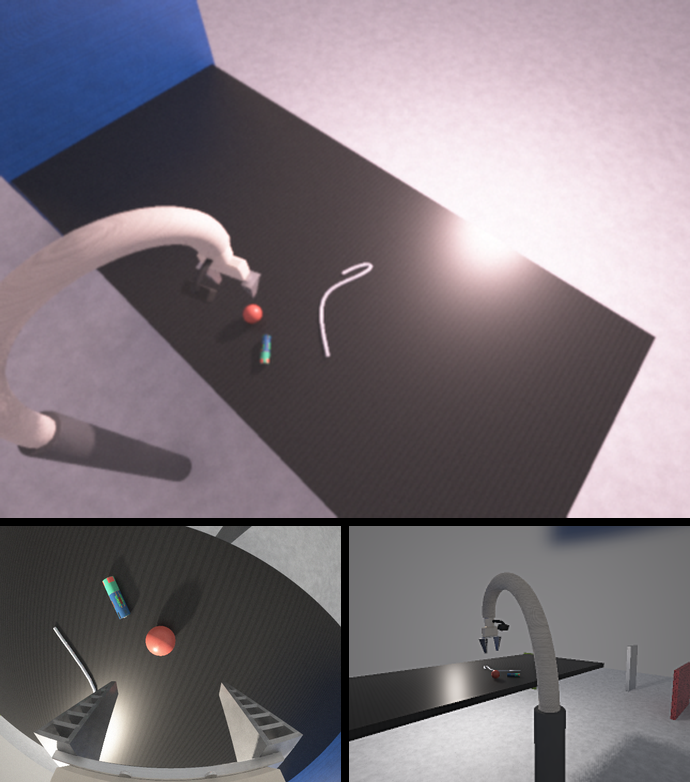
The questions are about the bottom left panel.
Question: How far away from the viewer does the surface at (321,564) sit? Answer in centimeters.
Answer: about 78.7 cm

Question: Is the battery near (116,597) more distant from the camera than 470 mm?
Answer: no

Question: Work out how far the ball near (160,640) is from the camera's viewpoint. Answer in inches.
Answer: about 8.2 in

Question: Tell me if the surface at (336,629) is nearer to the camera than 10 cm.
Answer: no

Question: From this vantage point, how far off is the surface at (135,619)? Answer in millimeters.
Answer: about 240 mm

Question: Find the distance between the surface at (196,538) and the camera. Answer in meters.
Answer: about 0.190 m

